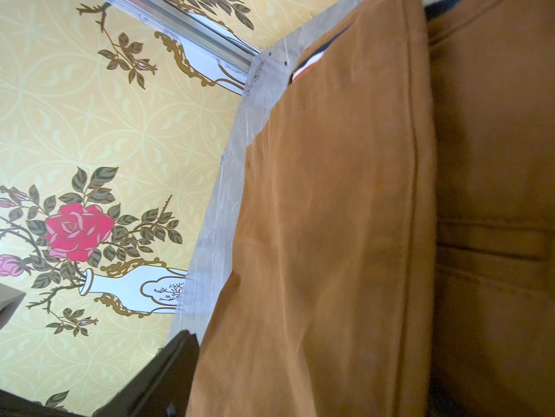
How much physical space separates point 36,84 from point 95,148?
0.398ft

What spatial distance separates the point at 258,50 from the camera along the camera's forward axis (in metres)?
0.452

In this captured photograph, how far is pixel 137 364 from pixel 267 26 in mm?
803

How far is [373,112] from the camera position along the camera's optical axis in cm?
10.1

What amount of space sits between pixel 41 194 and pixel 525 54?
0.653m

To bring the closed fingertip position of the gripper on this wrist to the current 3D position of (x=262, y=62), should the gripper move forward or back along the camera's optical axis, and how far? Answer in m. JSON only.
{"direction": "forward", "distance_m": 0.318}

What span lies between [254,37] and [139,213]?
1.351ft

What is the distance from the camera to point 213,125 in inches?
20.88

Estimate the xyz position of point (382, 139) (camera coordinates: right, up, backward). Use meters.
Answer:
(0.042, 0.025, -0.093)

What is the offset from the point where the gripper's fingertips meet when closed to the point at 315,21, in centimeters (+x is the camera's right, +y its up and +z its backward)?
(4.6, 26.4, -19.1)

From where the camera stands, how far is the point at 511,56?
0.244 feet

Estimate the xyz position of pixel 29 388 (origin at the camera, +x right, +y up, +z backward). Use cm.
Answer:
(-58.3, -39.3, -54.8)

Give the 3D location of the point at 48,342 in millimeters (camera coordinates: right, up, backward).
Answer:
(-524, -285, -534)

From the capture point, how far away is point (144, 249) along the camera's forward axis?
0.553 meters

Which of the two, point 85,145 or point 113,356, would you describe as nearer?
point 85,145

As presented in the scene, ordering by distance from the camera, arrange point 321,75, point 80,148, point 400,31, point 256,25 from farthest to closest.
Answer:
1. point 80,148
2. point 256,25
3. point 321,75
4. point 400,31

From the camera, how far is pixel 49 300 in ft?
1.670

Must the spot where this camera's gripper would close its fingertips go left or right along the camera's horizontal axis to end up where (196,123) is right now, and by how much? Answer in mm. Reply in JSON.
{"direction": "left", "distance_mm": 179}

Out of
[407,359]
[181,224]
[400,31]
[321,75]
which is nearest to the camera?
[407,359]

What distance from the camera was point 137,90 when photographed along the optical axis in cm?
46.0

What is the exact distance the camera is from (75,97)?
430 mm

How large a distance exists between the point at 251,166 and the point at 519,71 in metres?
0.244

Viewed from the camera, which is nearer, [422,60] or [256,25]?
[422,60]

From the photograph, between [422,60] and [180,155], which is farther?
[180,155]

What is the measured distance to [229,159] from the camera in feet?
1.468

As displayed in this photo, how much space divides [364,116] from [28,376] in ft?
2.795

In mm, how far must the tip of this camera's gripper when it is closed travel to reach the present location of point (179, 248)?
546
